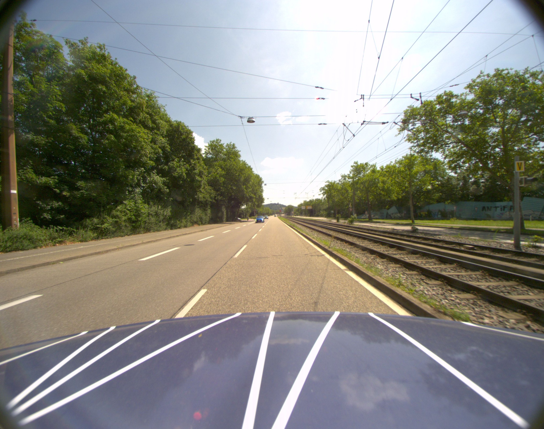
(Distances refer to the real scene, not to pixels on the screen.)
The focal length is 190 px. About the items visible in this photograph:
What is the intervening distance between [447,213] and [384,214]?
16.6 m

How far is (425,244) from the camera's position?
9.89 metres

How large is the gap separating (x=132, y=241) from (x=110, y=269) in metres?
7.36

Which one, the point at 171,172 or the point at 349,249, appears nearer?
the point at 349,249

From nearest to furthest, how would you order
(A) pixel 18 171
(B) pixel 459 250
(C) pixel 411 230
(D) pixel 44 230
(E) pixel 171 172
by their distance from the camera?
(B) pixel 459 250
(A) pixel 18 171
(D) pixel 44 230
(C) pixel 411 230
(E) pixel 171 172

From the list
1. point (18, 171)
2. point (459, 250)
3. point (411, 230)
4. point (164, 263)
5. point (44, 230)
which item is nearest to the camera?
point (164, 263)

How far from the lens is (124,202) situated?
50.7 feet

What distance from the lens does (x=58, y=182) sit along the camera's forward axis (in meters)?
12.6

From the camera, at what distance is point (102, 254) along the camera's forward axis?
9.37 m

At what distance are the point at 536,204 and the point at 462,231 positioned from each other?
36.1 meters

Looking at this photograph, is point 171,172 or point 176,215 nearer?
point 171,172

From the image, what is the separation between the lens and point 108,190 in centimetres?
1501

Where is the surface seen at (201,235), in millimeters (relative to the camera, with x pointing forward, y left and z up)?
(17533, 6595, -1759)

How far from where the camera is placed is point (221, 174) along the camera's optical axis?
3666 cm

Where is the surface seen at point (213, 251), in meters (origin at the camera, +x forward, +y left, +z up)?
(9.34, 2.93, -1.70)

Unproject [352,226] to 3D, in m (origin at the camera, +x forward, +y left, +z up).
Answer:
(22.59, -9.34, -1.20)

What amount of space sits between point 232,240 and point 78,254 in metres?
7.53

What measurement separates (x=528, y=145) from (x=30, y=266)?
1334 inches

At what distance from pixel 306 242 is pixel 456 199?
54.7 m

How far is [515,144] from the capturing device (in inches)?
670

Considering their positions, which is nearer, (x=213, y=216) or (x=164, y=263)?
(x=164, y=263)

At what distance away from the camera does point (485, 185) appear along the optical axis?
42465mm

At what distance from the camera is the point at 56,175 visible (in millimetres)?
13106
